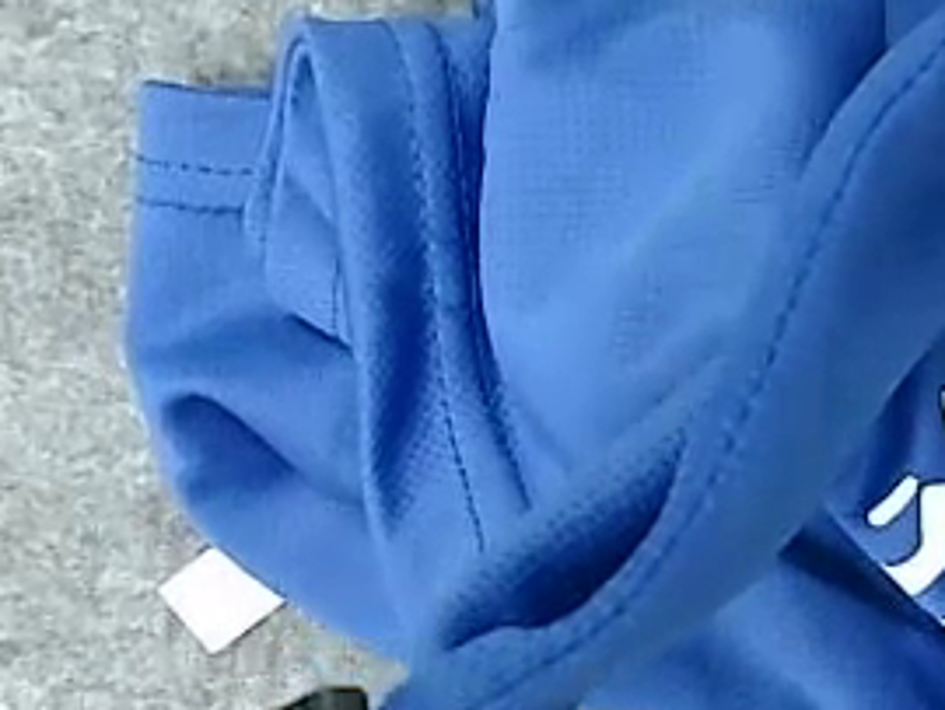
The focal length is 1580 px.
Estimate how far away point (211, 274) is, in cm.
22.6
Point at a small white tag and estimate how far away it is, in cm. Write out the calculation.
Location: (218, 596)
Opposite edges: (189, 564), (249, 632)
Span in pixels = √((249 - 189)² + (632 - 564)²) = 91 px
Actual span ≈ 1.5 cm
Depth = focal length × actual span / span in pixels = 1580 × 1.5 / 91 = 26.0 cm
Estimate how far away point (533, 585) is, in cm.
14.3
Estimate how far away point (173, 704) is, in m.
0.259
